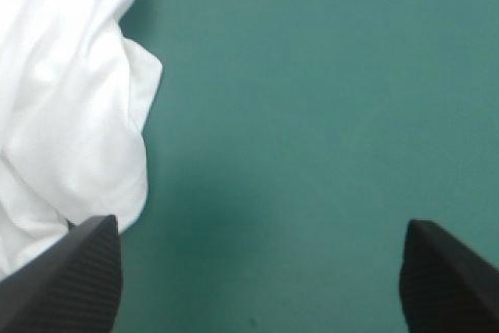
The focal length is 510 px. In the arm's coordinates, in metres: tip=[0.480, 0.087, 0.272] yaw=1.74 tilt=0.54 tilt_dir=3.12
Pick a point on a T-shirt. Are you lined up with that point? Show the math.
T-shirt: at (32, 102)
Going straight down, the gripper lands at: (222, 224)
Offset right in the picture ≈ -0.106 m
Offset up in the picture ≈ 0.064 m
Picture right, in the arm's axes = (cos(yaw), sin(yaw)) = (cos(1.74), sin(1.74)) = (-0.168, 0.986)
Picture up, in the arm's axes = (-sin(yaw), cos(yaw)) = (-0.986, -0.168)
Move = offset right · picture right + offset up · picture up = -0.106 · (-0.168, 0.986) + 0.064 · (-0.986, -0.168) = (-0.045, -0.115) m
Goal = tip + move = (0.480, 0.087) + (-0.045, -0.115) = (0.435, -0.028) m
Distance to move = √((-0.045)² + (-0.115)²) = 0.123 m
Lined up (within 0.02 m)? 0.123 ≥ 0.02, so no
